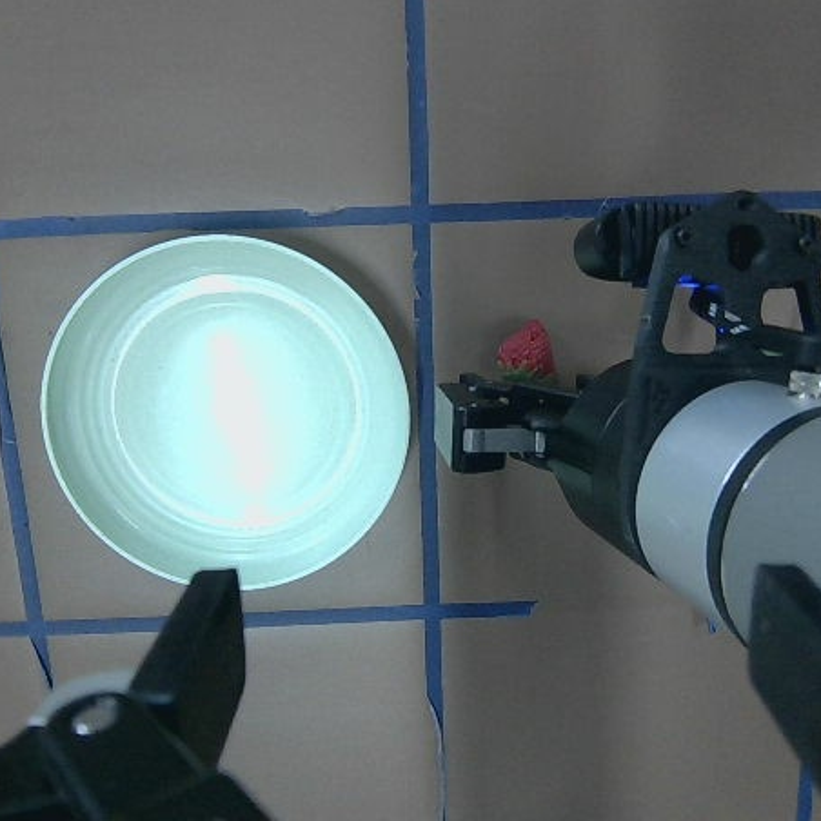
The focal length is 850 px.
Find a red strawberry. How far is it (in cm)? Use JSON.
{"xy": [525, 353], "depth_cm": 46.1}
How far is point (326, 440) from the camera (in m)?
0.479
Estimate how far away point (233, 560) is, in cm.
48.7
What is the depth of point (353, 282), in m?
0.467
